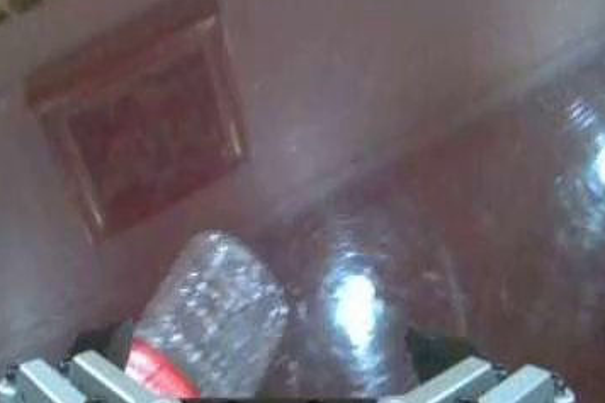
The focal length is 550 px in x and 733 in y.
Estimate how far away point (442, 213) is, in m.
0.36
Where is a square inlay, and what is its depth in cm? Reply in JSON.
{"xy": [136, 104], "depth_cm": 49.2}
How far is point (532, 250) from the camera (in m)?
0.33
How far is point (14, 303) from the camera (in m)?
0.39
